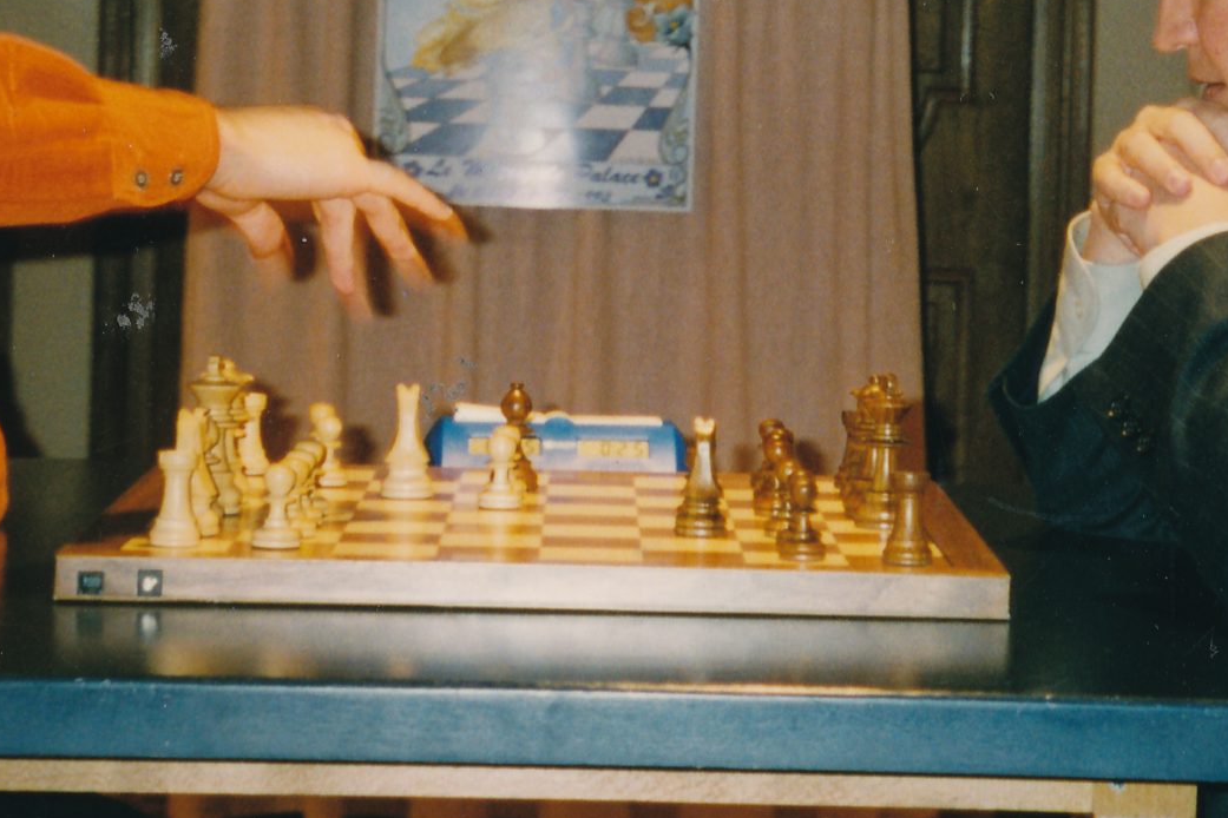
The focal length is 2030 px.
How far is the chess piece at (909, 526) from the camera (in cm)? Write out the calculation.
Endpoints: (914, 474), (906, 569)
Real size ≈ 6.7 cm
Size in pixels = √((914 - 906)² + (569 - 474)²) = 95 px
Distance = focal length × real size / size in pixels = 2030 × 6.7 / 95 = 143.2 cm
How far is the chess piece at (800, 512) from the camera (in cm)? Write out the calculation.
Endpoints: (795, 464), (802, 560)
Real size ≈ 6.8 cm
Size in pixels = √((802 - 795)² + (560 - 464)²) = 96 px
Distance = focal length × real size / size in pixels = 2030 × 6.8 / 96 = 143.8 cm
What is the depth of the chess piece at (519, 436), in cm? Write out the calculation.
Endpoints: (519, 382), (517, 504)
Real size ≈ 9.9 cm
Size in pixels = √((519 - 517)² + (504 - 382)²) = 122 px
Distance = focal length × real size / size in pixels = 2030 × 9.9 / 122 = 164.7 cm
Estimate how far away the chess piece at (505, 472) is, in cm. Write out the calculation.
Endpoints: (502, 422), (502, 512)
Real size ≈ 6.8 cm
Size in pixels = 512 - 422 = 90 px
Distance = focal length × real size / size in pixels = 2030 × 6.8 / 90 = 153.4 cm
